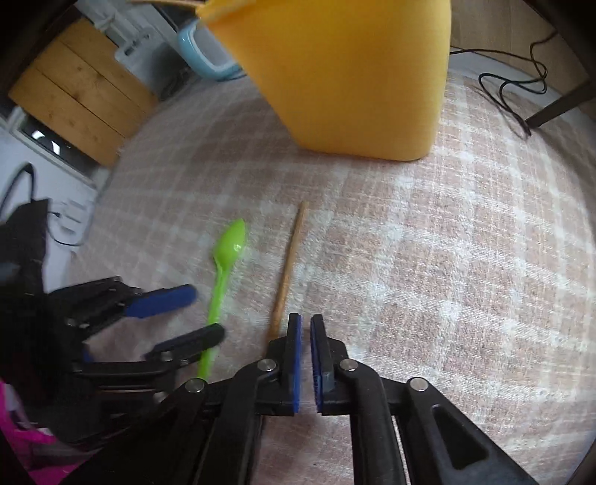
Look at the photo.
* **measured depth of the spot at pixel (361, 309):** 12.9 centimetres
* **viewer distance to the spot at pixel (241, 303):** 15.7 centimetres
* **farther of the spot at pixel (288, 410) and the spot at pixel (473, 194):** the spot at pixel (473, 194)
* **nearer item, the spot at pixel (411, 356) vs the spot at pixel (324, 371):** the spot at pixel (324, 371)
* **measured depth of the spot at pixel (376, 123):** 11.7 centimetres
